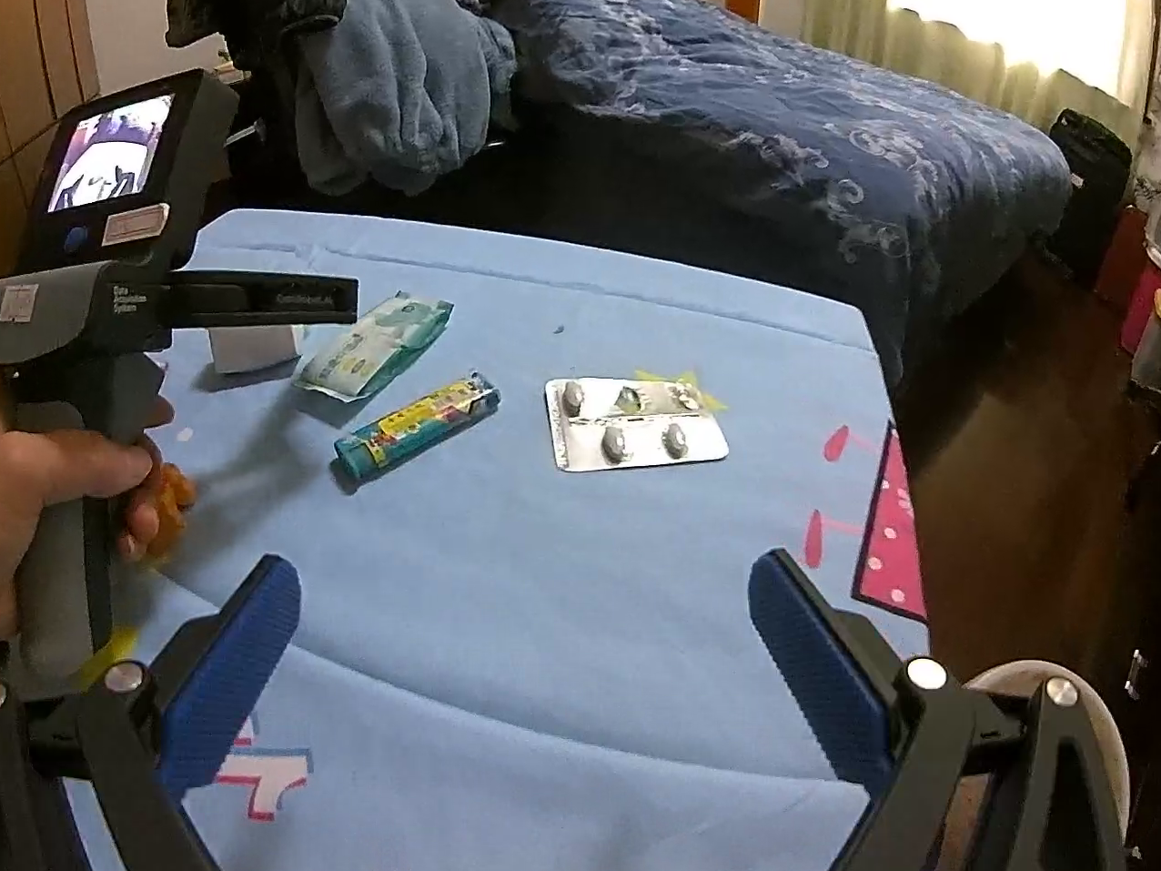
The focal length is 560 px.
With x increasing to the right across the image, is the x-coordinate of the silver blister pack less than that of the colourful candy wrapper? no
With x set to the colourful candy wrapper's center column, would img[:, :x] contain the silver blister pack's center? no
